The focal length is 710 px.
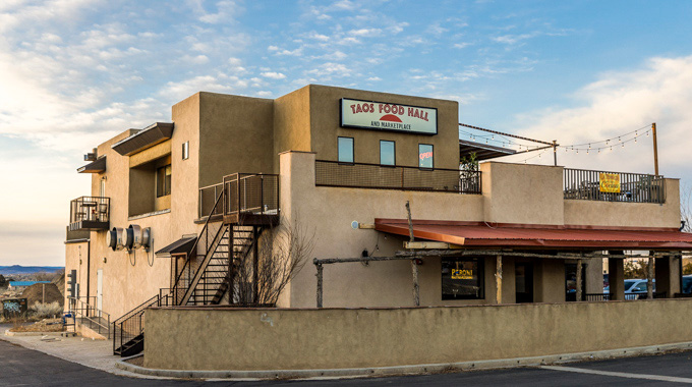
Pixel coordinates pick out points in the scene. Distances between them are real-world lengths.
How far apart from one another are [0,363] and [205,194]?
27.3ft

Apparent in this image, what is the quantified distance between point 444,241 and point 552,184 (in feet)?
23.7

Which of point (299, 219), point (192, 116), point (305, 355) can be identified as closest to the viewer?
point (305, 355)

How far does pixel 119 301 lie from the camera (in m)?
32.3

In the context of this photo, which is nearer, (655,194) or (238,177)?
(238,177)

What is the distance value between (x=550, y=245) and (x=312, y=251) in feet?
23.2

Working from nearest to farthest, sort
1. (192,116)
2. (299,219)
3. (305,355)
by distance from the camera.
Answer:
(305,355) → (299,219) → (192,116)

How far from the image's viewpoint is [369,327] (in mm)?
16484

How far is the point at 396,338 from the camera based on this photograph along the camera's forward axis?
16.7 m

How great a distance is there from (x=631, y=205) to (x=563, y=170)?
4232 mm

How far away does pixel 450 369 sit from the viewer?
17.0 m

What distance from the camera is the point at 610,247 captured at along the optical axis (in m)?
23.1

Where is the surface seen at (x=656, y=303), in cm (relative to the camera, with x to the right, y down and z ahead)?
(920, 327, 2112)

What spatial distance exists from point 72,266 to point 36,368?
73.8ft

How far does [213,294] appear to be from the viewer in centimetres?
2327

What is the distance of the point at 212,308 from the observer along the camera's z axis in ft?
55.2

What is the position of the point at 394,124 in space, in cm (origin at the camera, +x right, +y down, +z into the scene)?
(186, -264, 2747)

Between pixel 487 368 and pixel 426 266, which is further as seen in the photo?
pixel 426 266

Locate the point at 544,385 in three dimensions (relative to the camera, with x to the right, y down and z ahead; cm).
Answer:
(403, 389, 1448)

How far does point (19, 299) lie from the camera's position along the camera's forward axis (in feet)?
158

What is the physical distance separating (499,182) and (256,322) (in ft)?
37.3

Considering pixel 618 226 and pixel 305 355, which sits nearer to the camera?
pixel 305 355

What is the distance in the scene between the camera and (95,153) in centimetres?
3850
